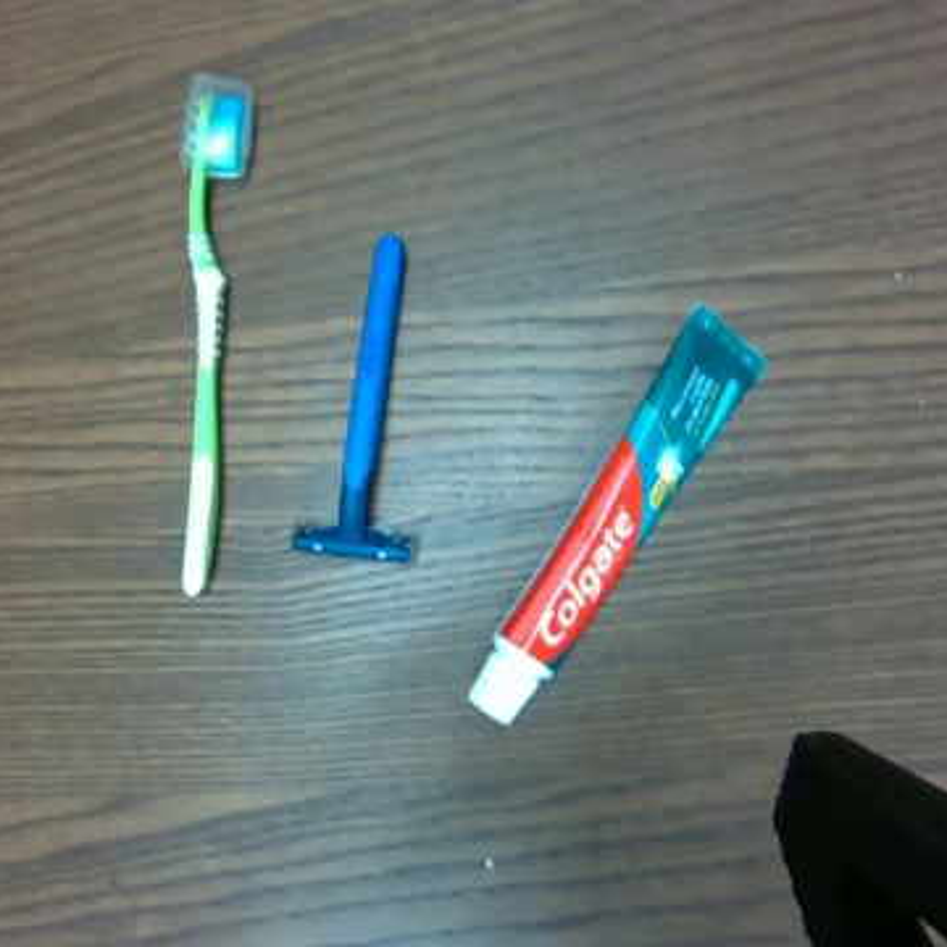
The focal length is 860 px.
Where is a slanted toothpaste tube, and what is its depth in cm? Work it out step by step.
Pixel: (711, 369)
Opposite edges: (497, 718), (733, 332)
Size in the image = sqrt((733 - 497)**2 + (718 - 332)**2) = 452 px
Physical size ~ 14.5 cm
Depth = focal length * physical size / size in the image = 860 * 14.5 / 452 = 27.6 cm
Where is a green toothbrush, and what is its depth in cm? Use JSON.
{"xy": [219, 96], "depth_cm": 31.6}
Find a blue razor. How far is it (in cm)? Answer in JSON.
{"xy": [353, 540], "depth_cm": 28.9}
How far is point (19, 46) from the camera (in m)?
0.349
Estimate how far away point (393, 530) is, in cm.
29.7
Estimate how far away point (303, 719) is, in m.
0.294
